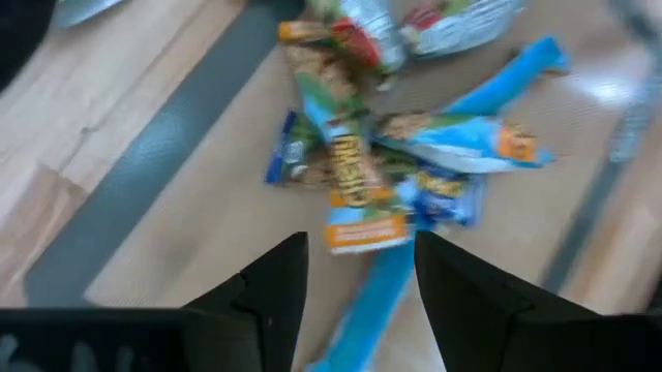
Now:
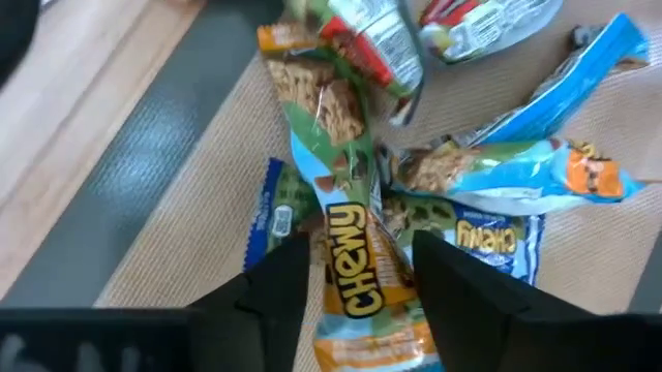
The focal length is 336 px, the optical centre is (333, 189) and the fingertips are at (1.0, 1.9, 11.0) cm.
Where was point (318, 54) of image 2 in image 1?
[326, 42]
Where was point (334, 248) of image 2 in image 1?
[337, 163]
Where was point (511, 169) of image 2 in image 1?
[459, 133]
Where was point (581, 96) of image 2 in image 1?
[513, 90]
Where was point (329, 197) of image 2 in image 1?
[334, 132]
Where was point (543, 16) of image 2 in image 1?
[491, 31]
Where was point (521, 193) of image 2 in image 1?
[466, 152]
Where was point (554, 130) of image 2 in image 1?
[494, 112]
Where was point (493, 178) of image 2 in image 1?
[445, 137]
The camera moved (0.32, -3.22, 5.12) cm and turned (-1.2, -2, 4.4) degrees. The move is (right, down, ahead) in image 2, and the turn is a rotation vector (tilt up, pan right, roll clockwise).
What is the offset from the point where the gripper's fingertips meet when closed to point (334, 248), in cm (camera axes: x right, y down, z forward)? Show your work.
Same point in image 1: (337, 163)
Lens distortion: small
Without the rotation = (337, 163) rotated by (1.2, 2, -4.4) degrees = (346, 155)
Disparity in y = 155 - 248 = -93 px
Pixels from centre = 155 - 189 = -34 px
Depth = (focal length * move down - pixels from centre * move ahead) / disparity = (336 * (-3.22) - (-34) * 5.12) / (-93) = (-1081.92 - (-174.08)) / (-93) = -907.84 / (-93) = 9.8 cm
Right of the camera = (x - centre x) * depth / focal length = (334 - 333) * 9.8 / 336 = 0.0 cm
Down from the camera = (y - centre y) * depth / focal length = (248 - 189) * 9.8 / 336 = 1.7 cm
Offset = (right, down, depth) - fingertips = (0.0, 1.7, 9.8) - (1.0, 1.9, 11.0) = (-1.0, -0.2, -1.2) cm
Between the fingers? yes
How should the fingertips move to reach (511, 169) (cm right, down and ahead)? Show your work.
Same point in image 1: (459, 133)
Lens distortion: small
Without the rotation = (459, 133) rotated by (1.2, 2, -4.4) degrees = (468, 115)
Disparity in y = 115 - 169 = -54 px
Pixels from centre = 115 - 189 = -74 px
Depth = (focal length * move down - pixels from centre * move ahead) / disparity = (336 * (-3.22) - (-74) * 5.12) / (-54) = (-1081.92 - (-378.88)) / (-54) = -703.04 / (-54) = 13.0 cm
Right of the camera = (x - centre x) * depth / focal length = (511 - 333) * 13.0 / 336 = 6.9 cm
Down from the camera = (y - centre y) * depth / focal length = (169 - 189) * 13.0 / 336 = -0.8 cm
Offset = (right, down, depth) - fingertips = (6.9, -0.8, 13.0) - (1.0, 1.9, 11.0) = (5.9, -2.7, 2.0) cm
Between the fingers? no
